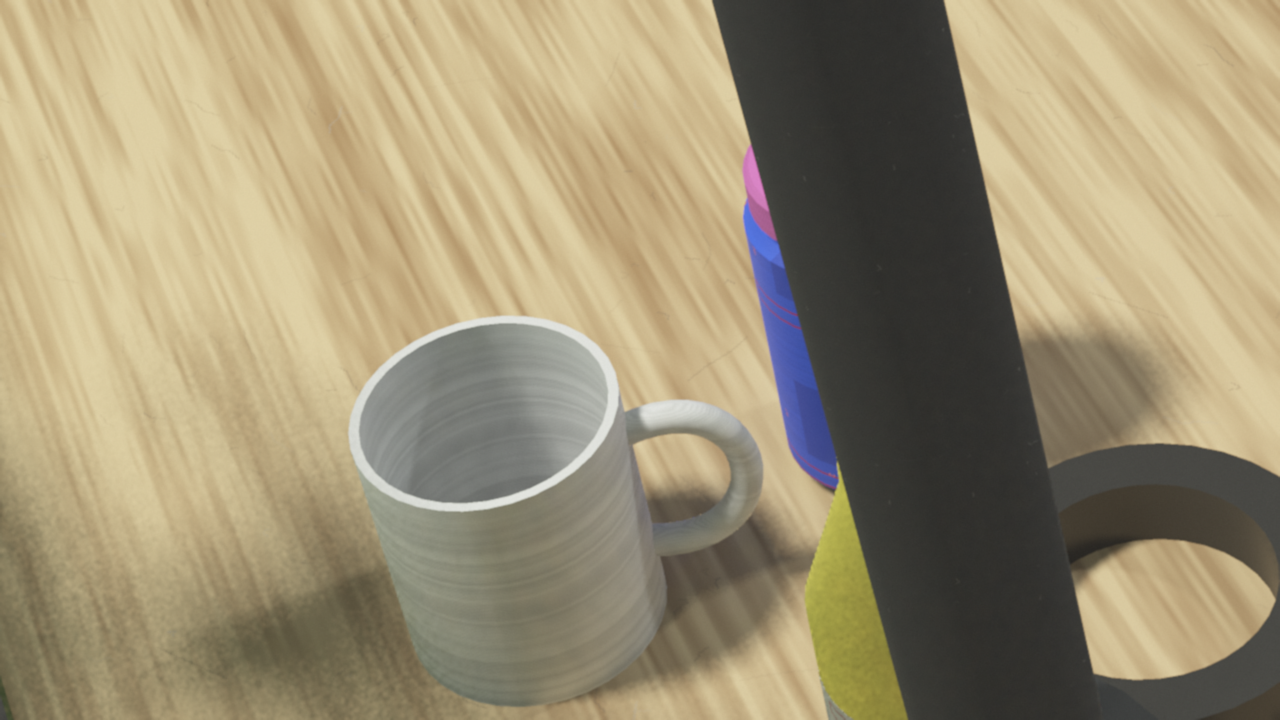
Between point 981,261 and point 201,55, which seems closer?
point 981,261

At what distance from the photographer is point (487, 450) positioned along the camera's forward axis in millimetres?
1104

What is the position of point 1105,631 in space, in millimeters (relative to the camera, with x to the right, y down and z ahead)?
(137, 80, 1054)

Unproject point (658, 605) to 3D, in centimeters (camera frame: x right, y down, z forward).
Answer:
(0.6, 7.4, 108.3)

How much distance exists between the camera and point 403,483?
42.74 inches

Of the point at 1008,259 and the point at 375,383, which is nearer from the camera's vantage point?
the point at 375,383

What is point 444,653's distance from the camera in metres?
1.067

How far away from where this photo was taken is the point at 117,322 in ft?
4.039

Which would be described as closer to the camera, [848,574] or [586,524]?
[848,574]

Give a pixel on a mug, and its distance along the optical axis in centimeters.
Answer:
(546, 549), 102.9 centimeters

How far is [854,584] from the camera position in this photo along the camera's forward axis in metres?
0.868

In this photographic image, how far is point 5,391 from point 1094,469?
38.1 centimetres

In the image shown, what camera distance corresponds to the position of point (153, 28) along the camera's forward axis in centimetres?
135.0

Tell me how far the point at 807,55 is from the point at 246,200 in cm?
66.1

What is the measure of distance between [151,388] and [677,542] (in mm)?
220

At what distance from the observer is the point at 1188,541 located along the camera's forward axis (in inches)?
42.28

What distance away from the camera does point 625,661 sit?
42.30 inches
